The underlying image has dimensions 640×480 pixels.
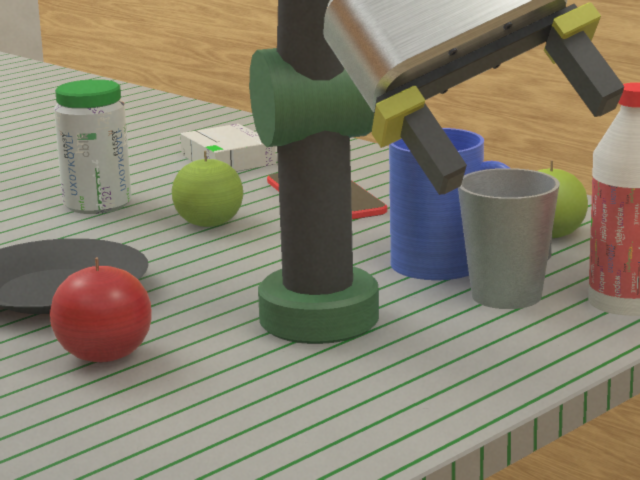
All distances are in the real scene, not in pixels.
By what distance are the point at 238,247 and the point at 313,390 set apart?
0.324 m

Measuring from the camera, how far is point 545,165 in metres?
1.863

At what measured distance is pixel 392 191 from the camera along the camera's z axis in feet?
4.271

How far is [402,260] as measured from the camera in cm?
130.8

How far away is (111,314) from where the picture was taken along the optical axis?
111.7 centimetres

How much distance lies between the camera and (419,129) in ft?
2.508

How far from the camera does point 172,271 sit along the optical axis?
133.9 centimetres

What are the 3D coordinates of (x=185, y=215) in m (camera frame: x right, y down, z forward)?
(-0.129, -0.024, 1.433)

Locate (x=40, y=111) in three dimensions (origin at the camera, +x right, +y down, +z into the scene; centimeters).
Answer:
(-35.7, -16.4, 190.1)

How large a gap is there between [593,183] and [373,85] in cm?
47.3

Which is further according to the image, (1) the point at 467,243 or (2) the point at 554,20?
(1) the point at 467,243

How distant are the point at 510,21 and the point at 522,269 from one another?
462 mm

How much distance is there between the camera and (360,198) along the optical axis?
1.496m

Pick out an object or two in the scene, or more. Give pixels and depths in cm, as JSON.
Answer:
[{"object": "box", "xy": [228, 147], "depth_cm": 162.1}, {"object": "cup", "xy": [507, 234], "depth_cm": 120.1}]

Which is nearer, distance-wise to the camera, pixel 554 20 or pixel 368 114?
pixel 554 20

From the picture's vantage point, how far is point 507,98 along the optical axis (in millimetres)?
1879

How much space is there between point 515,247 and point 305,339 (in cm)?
18.8

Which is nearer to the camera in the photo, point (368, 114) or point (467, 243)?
point (368, 114)
